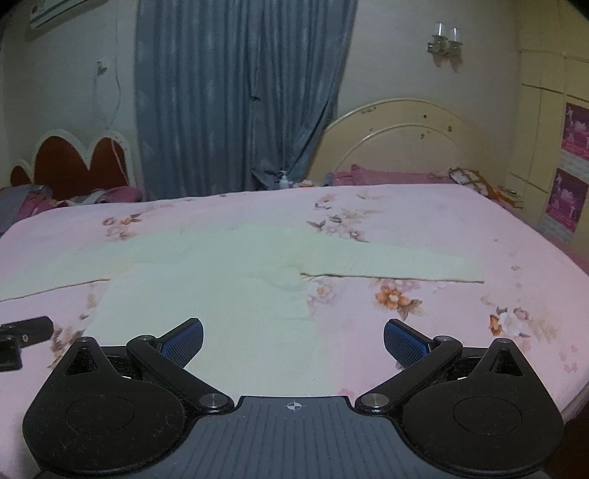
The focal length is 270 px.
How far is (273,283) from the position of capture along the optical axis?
1.517 feet

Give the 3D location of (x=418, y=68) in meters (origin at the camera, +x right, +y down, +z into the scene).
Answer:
(0.916, -1.384, 1.532)

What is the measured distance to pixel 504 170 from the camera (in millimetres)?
2017

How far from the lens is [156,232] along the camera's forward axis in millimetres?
609

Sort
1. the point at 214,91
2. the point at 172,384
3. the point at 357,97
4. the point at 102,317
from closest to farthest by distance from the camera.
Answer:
the point at 172,384
the point at 102,317
the point at 214,91
the point at 357,97

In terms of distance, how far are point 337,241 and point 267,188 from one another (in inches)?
50.31

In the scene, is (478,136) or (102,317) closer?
(102,317)

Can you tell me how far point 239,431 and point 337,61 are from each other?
1941mm

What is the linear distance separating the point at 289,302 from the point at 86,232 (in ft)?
1.974

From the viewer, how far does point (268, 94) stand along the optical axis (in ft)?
5.043

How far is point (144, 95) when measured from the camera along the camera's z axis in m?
1.385

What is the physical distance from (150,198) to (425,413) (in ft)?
6.704

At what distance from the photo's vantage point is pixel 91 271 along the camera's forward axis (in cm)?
47.1

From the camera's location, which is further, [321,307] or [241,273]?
[241,273]

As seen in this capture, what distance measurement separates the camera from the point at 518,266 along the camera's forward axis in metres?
0.484

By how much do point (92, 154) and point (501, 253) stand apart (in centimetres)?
230.4

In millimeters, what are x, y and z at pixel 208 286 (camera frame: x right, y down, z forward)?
(-147, 53, 451)

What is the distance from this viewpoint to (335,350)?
343mm

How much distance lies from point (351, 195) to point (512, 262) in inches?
19.78

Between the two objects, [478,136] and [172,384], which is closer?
[172,384]

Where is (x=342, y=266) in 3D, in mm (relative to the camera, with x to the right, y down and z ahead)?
(90, 21, 509)

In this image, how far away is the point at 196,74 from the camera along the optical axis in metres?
1.376

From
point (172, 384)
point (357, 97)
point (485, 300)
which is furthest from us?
point (357, 97)
